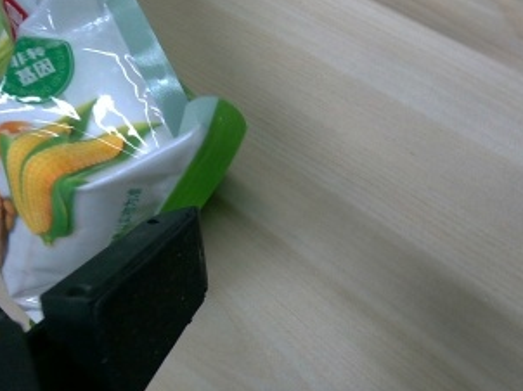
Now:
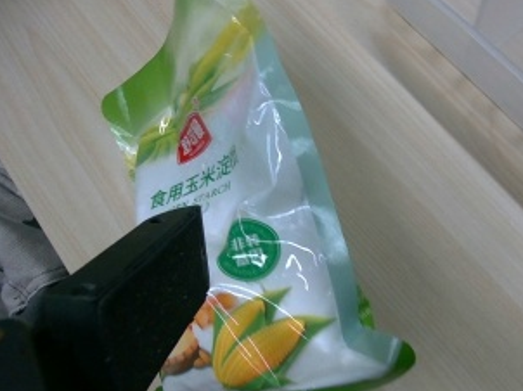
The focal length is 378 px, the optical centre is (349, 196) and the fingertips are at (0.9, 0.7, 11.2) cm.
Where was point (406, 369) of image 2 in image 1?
[237, 142]
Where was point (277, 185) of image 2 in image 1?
out of view
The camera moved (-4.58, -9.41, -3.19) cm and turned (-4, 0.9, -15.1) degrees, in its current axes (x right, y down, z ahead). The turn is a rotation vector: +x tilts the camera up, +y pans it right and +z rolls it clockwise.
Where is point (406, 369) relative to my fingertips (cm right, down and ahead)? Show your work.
In image 1: (237, 142)
Lens distortion: small
With the camera's turn undone = (237, 142) rotated by (4, -0.9, 15.1) degrees = (251, 86)
Parallax in y = 86 - 369 = -283 px
Pixels from centre = 86 - 196 = -110 px
Depth = (focal length * move down - pixels from centre * move ahead) / parallax = (378 * (-9.41) - (-110) * (-3.19)) / (-283) = (-3556.98 - 350.9) / (-283) = -3907.88 / (-283) = 13.8 cm
Right of the camera = (x - centre x) * depth / focal length = (406 - 349) * 13.8 / 378 = 2.1 cm
Down from the camera = (y - centre y) * depth / focal length = (369 - 196) * 13.8 / 378 = 6.3 cm
Offset = (right, down, depth) - fingertips = (2.1, 6.3, 13.8) - (0.9, 0.7, 11.2) = (1.2, 5.6, 2.6) cm
Between the fingers? no
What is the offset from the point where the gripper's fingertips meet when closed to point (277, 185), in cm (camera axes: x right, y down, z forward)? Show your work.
In image 1: out of view, so can't triangulate
Depth by eye ≈ 15.2 cm
Right of the camera = (x - centre x) * depth / focal length = (277 - 349) * 15.2 / 378 = -2.9 cm
Down from the camera = (y - centre y) * depth / focal length = (185 - 196) * 15.2 / 378 = -0.4 cm
Offset = (right, down, depth) - fingertips = (-2.9, -0.4, 15.2) - (0.9, 0.7, 11.2) = (-3.8, -1.1, 4.0) cm
Between the fingers? no
